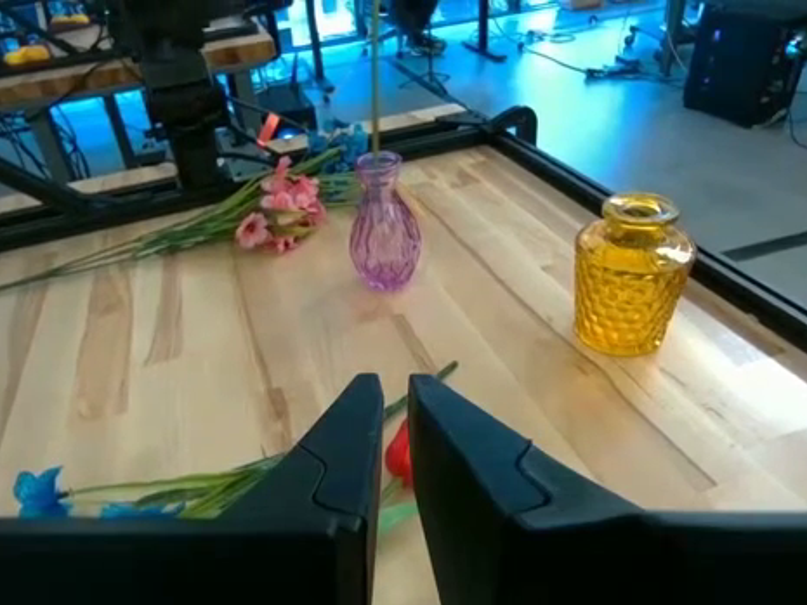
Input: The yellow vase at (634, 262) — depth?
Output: 34.9cm
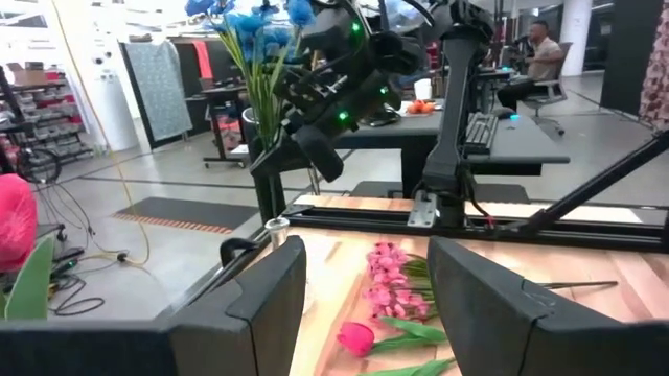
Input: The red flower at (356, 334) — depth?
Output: 42.1cm
